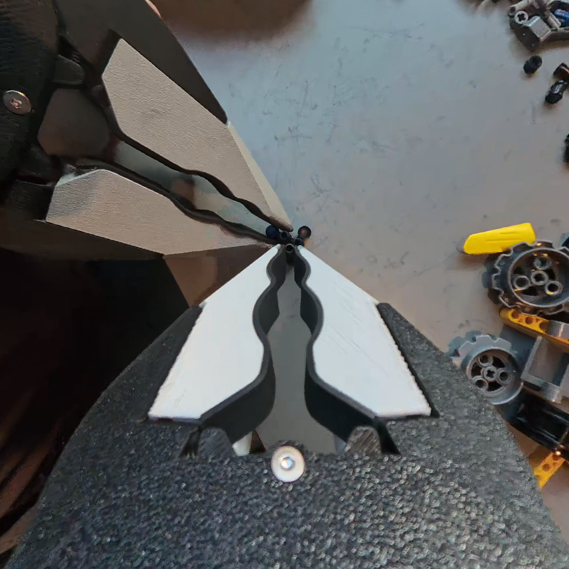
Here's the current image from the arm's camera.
sensor-to-small black connector at pixel (289, 239) distance ... 15.5 cm.
line length the small black connector at pixel (289, 239) to the spot at pixel (82, 270) ... 21.7 cm.
point-to-point distance the spot at pixel (18, 239)–the spot at pixel (233, 89) ... 13.5 cm.
depth at the spot at pixel (82, 270) ... 26.6 cm.
more remote of the spot at pixel (74, 118) and the spot at pixel (539, 120) ... The spot at pixel (539, 120).
3D distance between the spot at pixel (74, 118) and the spot at pixel (321, 70) ... 13.2 cm.
the spot at pixel (139, 59) distance from the spot at pixel (539, 120) ... 20.4 cm.
